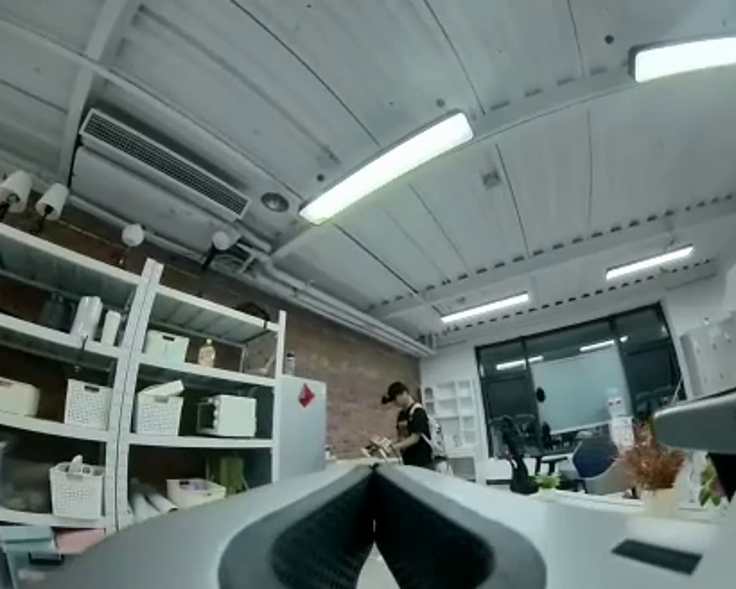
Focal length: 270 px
Prompt: Compare the depth of the spot at x=302, y=415 and the spot at x=557, y=259; which is closer to the camera? Answer in JSON.
Response: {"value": "spot at x=302, y=415"}

Prompt: How far apart are the spot at x=381, y=92 and the spot at x=207, y=419 in real space, point to point? In meters, please. Answer in JSON.
Response: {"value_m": 2.39}

Prompt: Need depth of the spot at x=392, y=124 from the camera. In meters, please. Answer in JSON.
Response: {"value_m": 1.70}

Prompt: How much distance separates the camera from the spot at x=381, y=92? In meters, please. Answer in JSON.
Response: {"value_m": 1.51}

